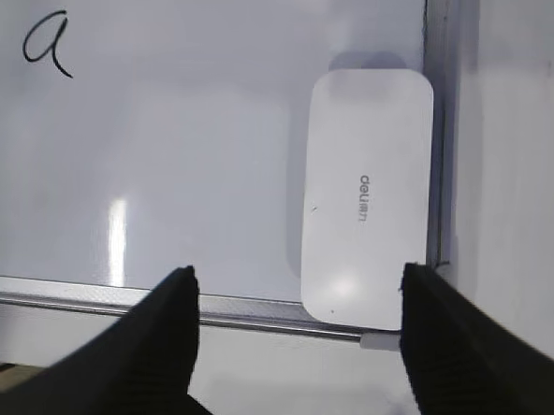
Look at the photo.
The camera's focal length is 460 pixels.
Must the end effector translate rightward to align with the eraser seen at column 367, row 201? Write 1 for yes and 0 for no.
1
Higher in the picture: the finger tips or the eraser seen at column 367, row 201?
the eraser seen at column 367, row 201
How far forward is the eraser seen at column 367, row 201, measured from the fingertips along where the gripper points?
11.0 centimeters
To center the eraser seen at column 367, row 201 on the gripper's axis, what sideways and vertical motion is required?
right 3.8 centimeters, down 2.5 centimeters
